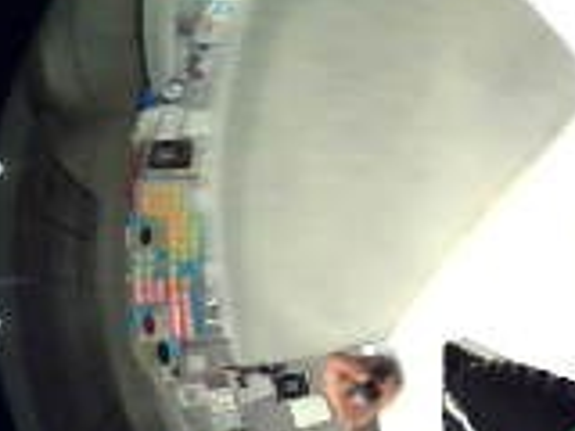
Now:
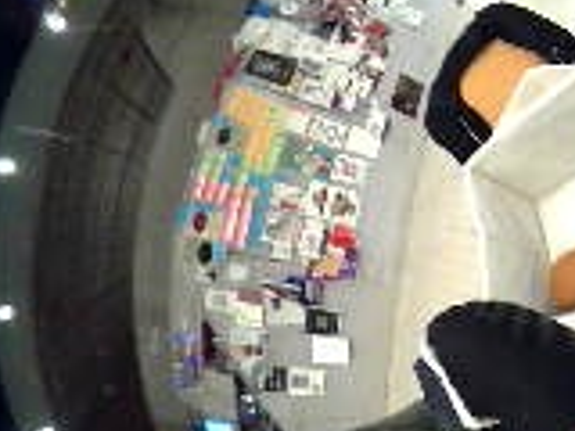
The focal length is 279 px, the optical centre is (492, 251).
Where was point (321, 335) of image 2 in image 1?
[295, 399]
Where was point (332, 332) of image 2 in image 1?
[304, 392]
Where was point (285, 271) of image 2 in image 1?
[238, 347]
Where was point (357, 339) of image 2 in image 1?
[329, 392]
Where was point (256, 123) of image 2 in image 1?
[171, 213]
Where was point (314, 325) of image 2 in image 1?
[285, 391]
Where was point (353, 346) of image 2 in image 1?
[330, 400]
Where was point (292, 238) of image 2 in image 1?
[234, 313]
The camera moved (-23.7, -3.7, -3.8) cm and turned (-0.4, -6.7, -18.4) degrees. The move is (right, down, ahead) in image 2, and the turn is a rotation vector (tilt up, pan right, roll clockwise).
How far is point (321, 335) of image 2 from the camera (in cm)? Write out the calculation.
Match in image 1: (295, 399)
Lens distortion: too large to triangulate
Depth by eye ~ 182.5 cm
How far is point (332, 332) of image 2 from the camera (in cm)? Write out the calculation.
Match in image 1: (304, 392)
Lens distortion: too large to triangulate
Depth by eye ~ 188.4 cm
